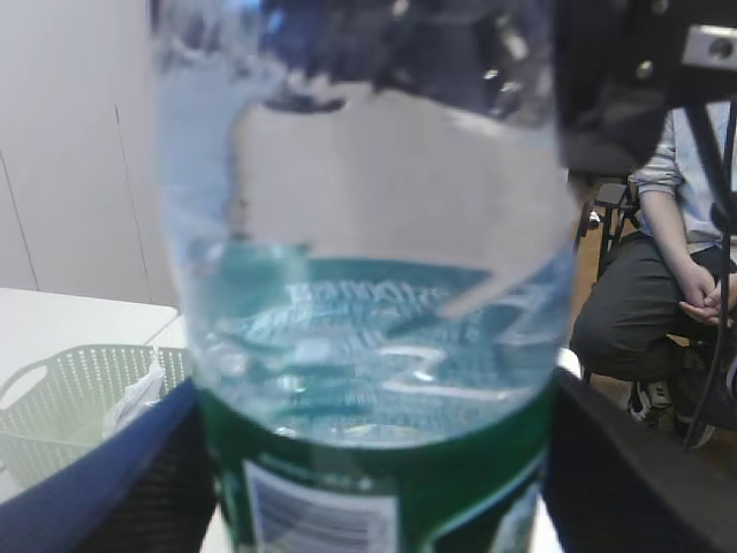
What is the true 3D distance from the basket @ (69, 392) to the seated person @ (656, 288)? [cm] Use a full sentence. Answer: The segment joining the basket @ (69, 392) and the seated person @ (656, 288) has a length of 117.6 cm.
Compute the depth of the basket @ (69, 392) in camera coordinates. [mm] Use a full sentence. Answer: Looking through the camera, the basket @ (69, 392) is about 628 mm away.
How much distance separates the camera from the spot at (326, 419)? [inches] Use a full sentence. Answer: Looking through the camera, the spot at (326, 419) is about 3.1 in away.
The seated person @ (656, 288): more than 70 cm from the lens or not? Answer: Yes
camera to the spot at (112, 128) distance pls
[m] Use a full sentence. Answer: The z-distance from the camera to the spot at (112, 128) is 1.467 m.
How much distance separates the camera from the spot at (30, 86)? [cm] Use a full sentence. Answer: The estimated depth of the spot at (30, 86) from the camera is 120.2 cm.
